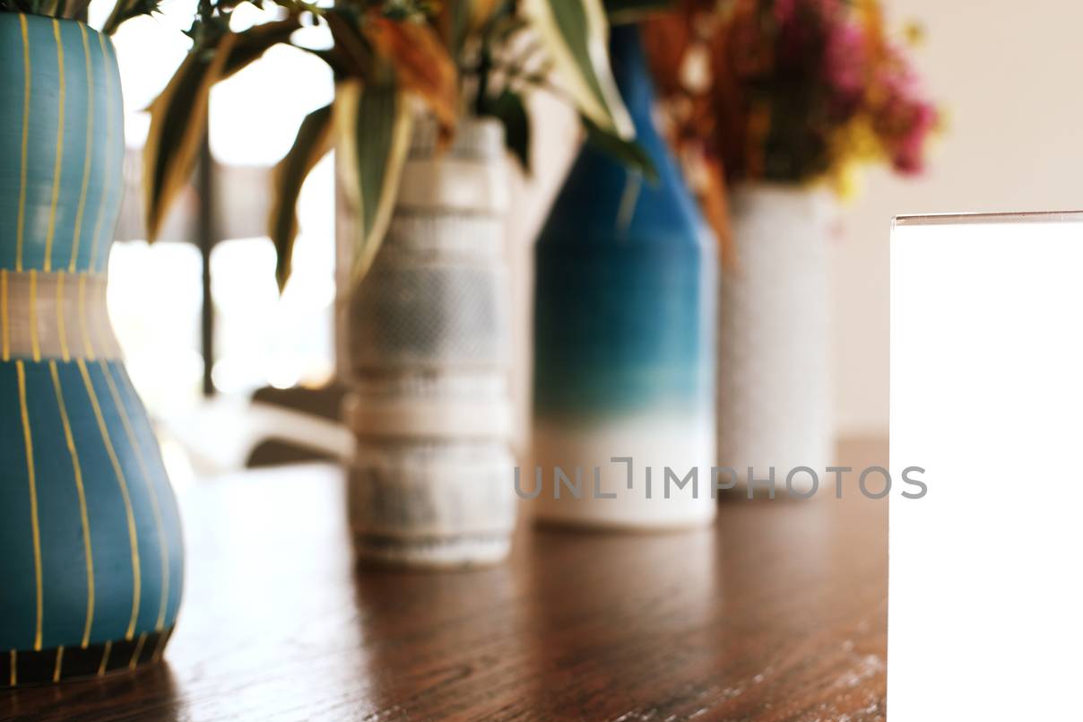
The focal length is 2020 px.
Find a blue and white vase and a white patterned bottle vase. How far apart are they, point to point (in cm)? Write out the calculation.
Blue and white vase: at (624, 336), depth ≈ 108.2 cm
White patterned bottle vase: at (437, 363), depth ≈ 94.1 cm
Gap in the image plane ≈ 8.4 cm
Depth gap = 108.2 − 94.1 = 14.1 cm
Distance = √(gap in the image plane² + depth gap²) = √(8.4² + 14.1²) = 16.4 cm
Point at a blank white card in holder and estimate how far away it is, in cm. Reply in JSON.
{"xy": [1058, 507], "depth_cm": 54.0}
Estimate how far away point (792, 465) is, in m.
1.32
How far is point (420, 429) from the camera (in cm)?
93.4
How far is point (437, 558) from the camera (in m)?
0.94
